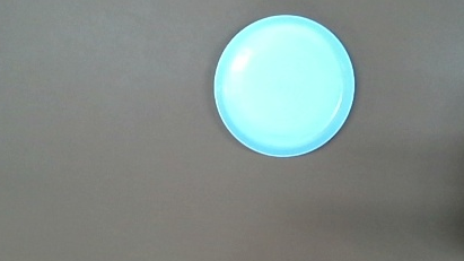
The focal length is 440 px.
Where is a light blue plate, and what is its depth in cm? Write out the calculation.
Position in the image: (283, 72)
Edge pixels: (284, 16), (284, 156)
Apparent size = 156 - 16 = 140 px
True size ≈ 18.5 cm
Distance from the camera = focal length * true size / apparent size = 440 * 18.5 / 140 = 58.1 cm
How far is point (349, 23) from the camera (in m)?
0.577
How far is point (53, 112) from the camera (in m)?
0.627
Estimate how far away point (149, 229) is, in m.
0.646
